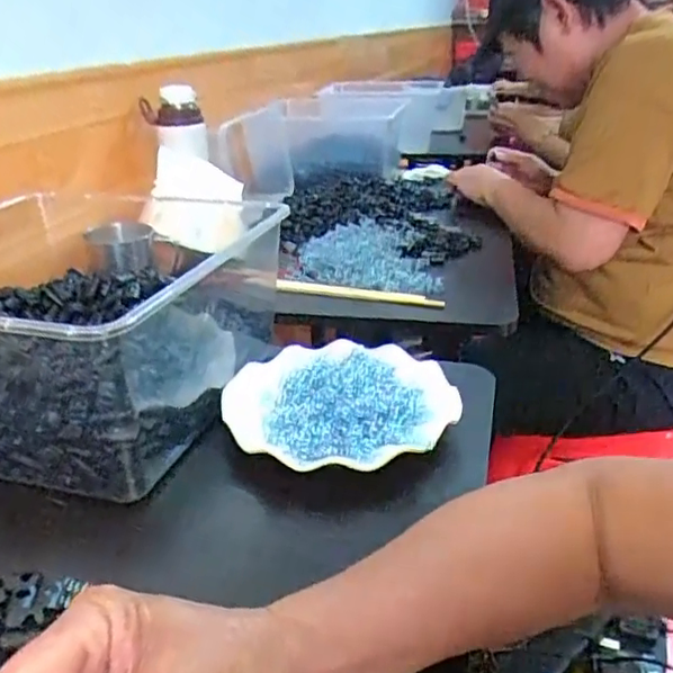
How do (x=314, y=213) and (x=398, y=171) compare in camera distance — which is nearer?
(x=314, y=213)

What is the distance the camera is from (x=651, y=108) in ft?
3.159

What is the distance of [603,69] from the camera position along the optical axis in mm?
873

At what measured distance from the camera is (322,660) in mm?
275

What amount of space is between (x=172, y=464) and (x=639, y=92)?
826 mm

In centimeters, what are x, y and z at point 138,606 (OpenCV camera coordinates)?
(-7.6, 10.3, 25.5)

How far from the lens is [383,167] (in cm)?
136.2

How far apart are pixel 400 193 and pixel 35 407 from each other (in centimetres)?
84.5

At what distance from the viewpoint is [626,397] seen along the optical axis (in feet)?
3.209

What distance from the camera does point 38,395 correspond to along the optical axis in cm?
47.4

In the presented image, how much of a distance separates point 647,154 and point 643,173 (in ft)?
0.099

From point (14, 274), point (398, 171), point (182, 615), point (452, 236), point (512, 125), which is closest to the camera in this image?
point (182, 615)

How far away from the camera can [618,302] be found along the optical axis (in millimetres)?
970

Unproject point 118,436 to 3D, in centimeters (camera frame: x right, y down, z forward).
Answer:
(-14.2, 6.5, 43.4)

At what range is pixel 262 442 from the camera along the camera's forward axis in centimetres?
49.5

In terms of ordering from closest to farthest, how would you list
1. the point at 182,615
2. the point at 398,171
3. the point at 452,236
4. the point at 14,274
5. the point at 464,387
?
the point at 182,615, the point at 464,387, the point at 14,274, the point at 452,236, the point at 398,171

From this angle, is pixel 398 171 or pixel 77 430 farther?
pixel 398 171

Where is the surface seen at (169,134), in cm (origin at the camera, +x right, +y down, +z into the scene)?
(-23.0, -27.8, 91.4)

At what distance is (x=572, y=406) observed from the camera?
98.9 cm

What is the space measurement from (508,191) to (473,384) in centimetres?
63.2

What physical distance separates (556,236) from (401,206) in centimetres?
25.6

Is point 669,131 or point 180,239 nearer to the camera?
point 180,239

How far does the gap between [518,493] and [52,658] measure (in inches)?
8.98
